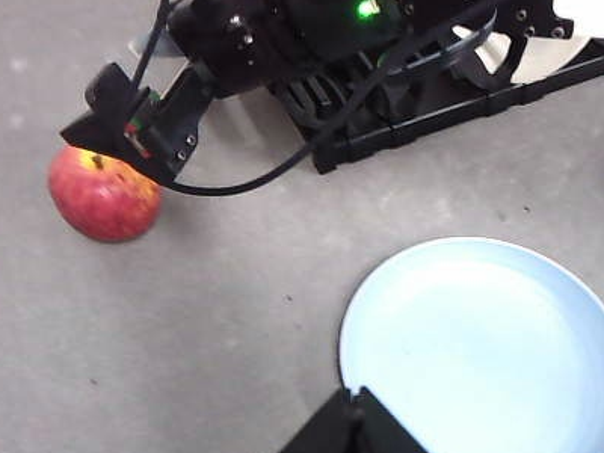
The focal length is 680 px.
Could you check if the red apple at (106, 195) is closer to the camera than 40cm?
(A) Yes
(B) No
B
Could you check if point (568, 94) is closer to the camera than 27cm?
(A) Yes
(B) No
B
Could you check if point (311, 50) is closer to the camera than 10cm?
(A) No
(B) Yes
A
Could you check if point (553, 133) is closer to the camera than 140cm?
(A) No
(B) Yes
B
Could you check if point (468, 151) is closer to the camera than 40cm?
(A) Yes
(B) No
B
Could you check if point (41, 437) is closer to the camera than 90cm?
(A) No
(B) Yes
B
